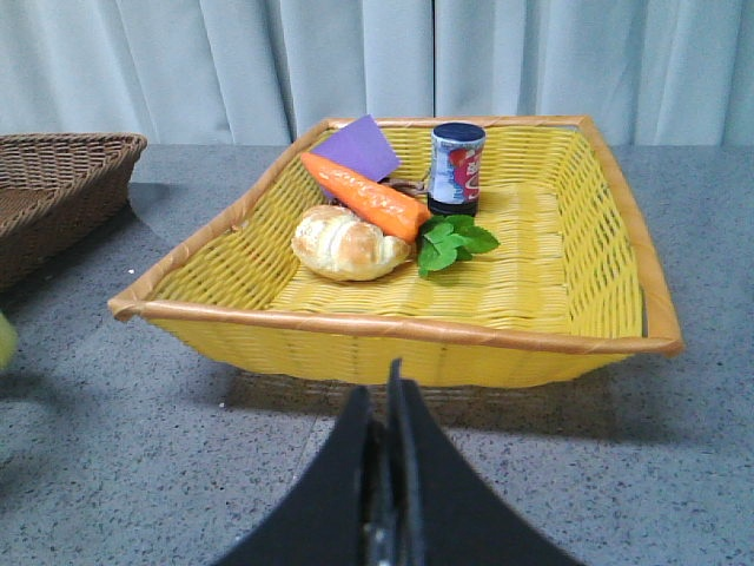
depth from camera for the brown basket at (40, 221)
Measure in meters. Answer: 0.487 m
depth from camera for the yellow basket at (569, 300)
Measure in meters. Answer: 0.409 m
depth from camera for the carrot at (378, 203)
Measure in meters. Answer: 0.475 m
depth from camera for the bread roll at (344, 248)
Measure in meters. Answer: 0.425 m
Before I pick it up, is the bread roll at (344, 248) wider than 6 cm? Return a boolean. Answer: False
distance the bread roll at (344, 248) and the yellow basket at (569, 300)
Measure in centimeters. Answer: 16.4 cm
